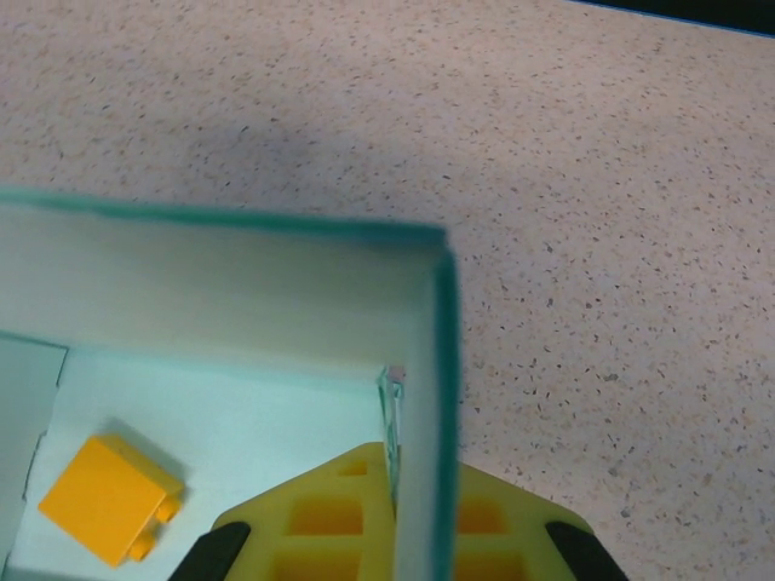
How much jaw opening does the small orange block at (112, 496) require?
4.1 cm.
